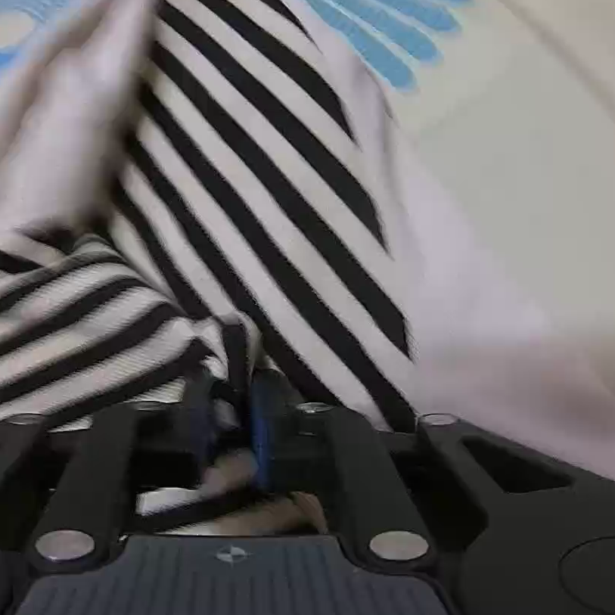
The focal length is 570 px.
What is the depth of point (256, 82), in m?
0.198
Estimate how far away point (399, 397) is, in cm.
15.5
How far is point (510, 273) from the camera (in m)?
0.160
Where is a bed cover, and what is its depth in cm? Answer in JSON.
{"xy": [614, 60], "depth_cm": 16.3}
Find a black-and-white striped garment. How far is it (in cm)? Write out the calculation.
Position in the image: (244, 207)
Edge pixels: (113, 241), (366, 171)
Span in the image = sqrt((366 - 113)^2 + (241 - 171)^2) = 263 px
True span ≈ 9.2 cm
Depth = focal length * true span / span in the image = 570 * 9.2 / 263 = 19.9 cm
